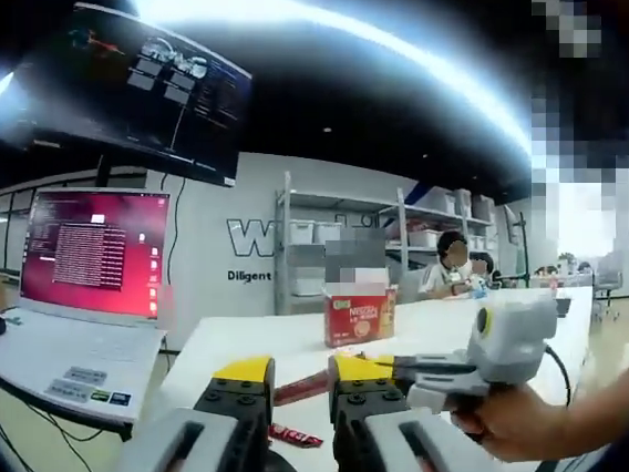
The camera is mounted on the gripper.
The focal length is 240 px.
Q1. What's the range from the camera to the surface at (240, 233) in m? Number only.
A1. 2.77

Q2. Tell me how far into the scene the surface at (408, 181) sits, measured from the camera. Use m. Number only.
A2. 3.90

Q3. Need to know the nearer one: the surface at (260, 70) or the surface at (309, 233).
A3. surface at (260, 70)

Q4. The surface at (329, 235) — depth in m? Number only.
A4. 2.58

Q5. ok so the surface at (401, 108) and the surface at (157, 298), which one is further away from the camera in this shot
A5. surface at (401, 108)

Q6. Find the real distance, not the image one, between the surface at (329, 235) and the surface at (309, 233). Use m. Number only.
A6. 0.24

